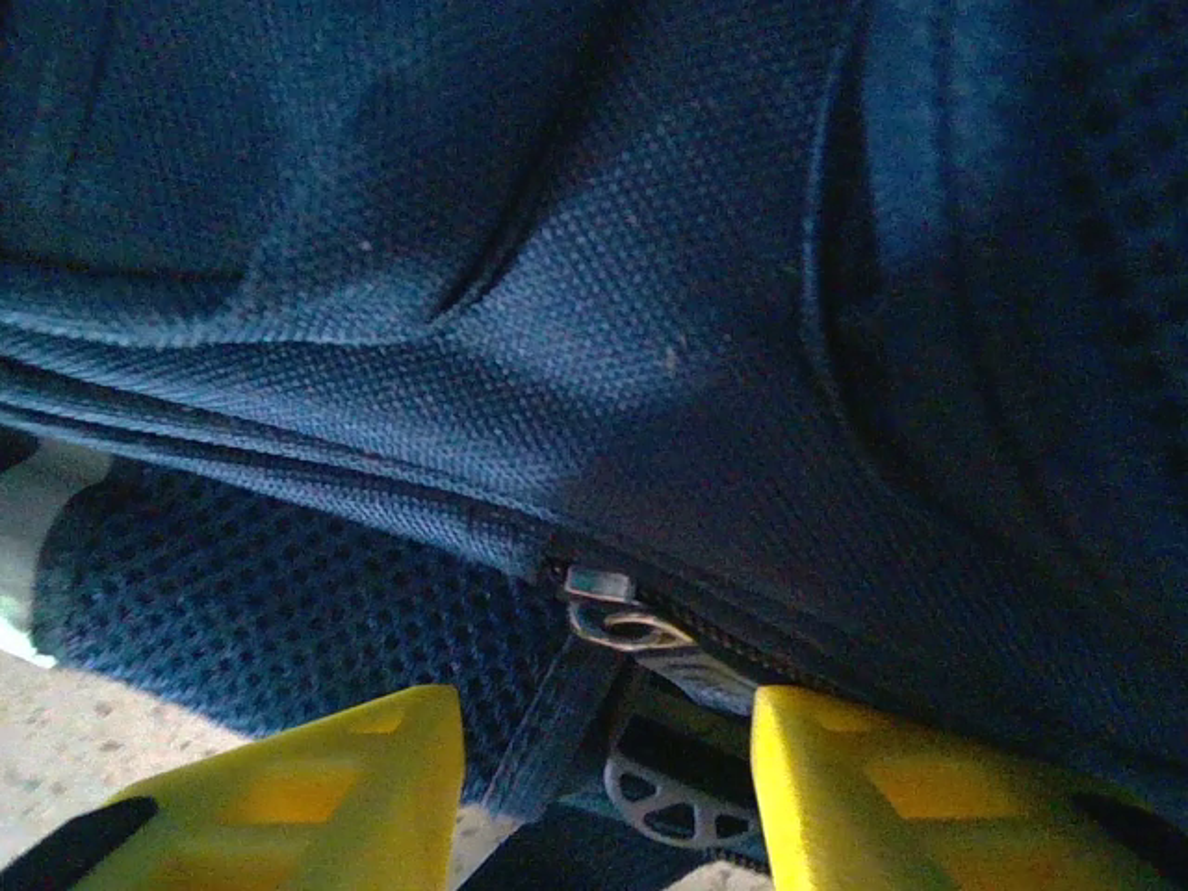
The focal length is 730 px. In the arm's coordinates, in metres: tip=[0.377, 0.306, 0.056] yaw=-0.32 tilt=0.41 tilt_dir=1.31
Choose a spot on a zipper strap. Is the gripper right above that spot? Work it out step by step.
Zipper strap: at (698, 669)
Going straight down, the gripper lands at: (607, 717)
Gap right in the picture ≈ 0.010 m
Gap up in the picture ≈ 0.010 m
Picture right, in the arm's axes = (cos(yaw), sin(yaw)) = (cos(-0.32), sin(-0.32)) = (0.949, -0.315)
Picture up, in the arm's axes = (-sin(yaw), cos(yaw)) = (0.315, 0.949)
Move = gap right · picture right + gap up · picture up = 0.010 · (0.949, -0.315) + 0.010 · (0.315, 0.949) = (0.013, 0.006) m
New position = tip + move = (0.377, 0.306) + (0.013, 0.006) = (0.390, 0.312) m
Distance to move = √(0.013² + 0.006²) = 0.014 m
Lined up (within 0.02 m)? 0.014 < 0.02, so yes
